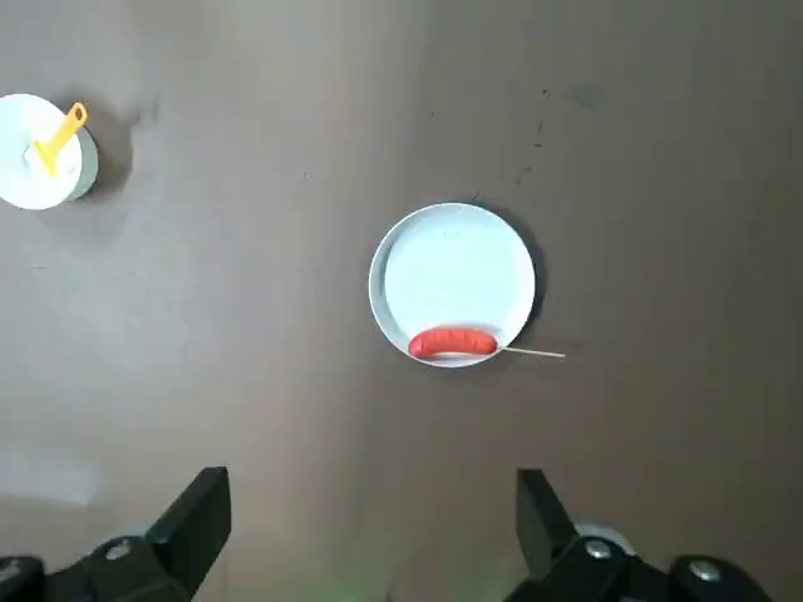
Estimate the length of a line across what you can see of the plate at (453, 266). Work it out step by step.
True size ≈ 18.5 cm
Edge pixels: (368, 285), (535, 285)
Size in pixels = 535 − 368 = 167 px
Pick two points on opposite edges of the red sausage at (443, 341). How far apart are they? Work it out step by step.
True size ≈ 9.4 cm
Edge pixels: (409, 344), (494, 339)
Size in pixels = √((494 − 409)² + (344 − 339)²) = 85 px
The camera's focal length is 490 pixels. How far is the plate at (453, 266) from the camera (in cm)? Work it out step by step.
Depth = focal length × true size ÷ size in pixels = 490 × 18.5 ÷ 167 = 54.3 cm
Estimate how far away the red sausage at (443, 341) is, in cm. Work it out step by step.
Depth = focal length × true size ÷ size in pixels = 490 × 9.4 ÷ 85 = 54.2 cm
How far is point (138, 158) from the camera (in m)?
0.553
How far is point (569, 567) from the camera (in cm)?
9.0
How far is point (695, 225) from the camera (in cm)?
52.8
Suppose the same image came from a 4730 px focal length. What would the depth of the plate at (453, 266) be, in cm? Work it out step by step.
Depth = focal length × true size ÷ size in pixels = 4730 × 18.5 ÷ 167 = 524.0 cm
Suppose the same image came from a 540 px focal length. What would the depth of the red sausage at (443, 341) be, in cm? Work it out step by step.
Depth = focal length × true size ÷ size in pixels = 540 × 9.4 ÷ 85 = 59.7 cm
